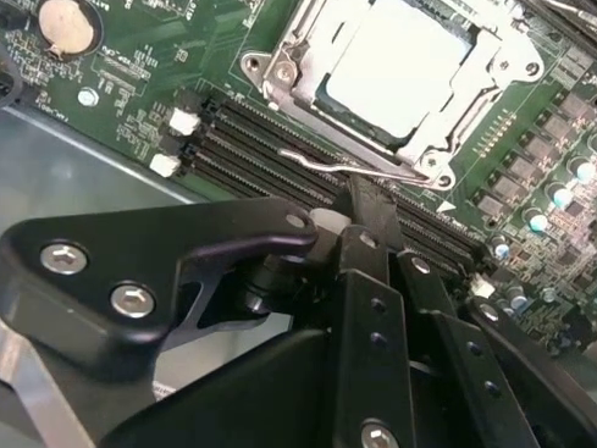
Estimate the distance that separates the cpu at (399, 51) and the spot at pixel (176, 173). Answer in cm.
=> 10.2 cm
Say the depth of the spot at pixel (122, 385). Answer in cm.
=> 7.0 cm
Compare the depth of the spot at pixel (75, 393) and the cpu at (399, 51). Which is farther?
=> the cpu at (399, 51)
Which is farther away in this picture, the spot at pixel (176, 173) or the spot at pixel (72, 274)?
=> the spot at pixel (176, 173)
